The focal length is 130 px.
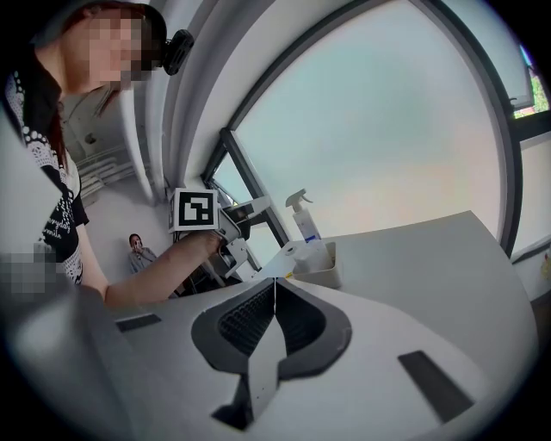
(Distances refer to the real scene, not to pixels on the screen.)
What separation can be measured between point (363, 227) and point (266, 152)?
899 mm

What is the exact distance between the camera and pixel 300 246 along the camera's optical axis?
2.040 ft

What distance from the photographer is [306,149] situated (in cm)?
77.2

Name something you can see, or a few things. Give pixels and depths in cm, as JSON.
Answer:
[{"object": "packet", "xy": [309, 257], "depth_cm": 33.5}, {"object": "container", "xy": [325, 276], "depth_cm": 29.7}]

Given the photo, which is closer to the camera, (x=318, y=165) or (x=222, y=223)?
(x=222, y=223)

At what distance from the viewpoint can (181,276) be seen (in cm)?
17.3

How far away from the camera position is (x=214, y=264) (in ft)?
0.778

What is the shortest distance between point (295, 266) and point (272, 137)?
35.21 inches

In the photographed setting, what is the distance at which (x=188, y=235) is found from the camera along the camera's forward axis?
0.193m

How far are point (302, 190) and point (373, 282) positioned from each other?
331mm

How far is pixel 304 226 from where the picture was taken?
45.1 cm

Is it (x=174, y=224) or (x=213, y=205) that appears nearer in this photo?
(x=174, y=224)

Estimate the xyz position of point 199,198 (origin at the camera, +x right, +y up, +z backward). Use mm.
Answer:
(-117, 28, -181)

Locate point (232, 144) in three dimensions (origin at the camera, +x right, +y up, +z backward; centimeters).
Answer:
(-38.4, 63.7, -101.9)

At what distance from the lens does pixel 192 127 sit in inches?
31.93

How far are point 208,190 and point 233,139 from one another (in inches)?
43.53

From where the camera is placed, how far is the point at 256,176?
1.119m

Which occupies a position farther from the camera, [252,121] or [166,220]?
[166,220]
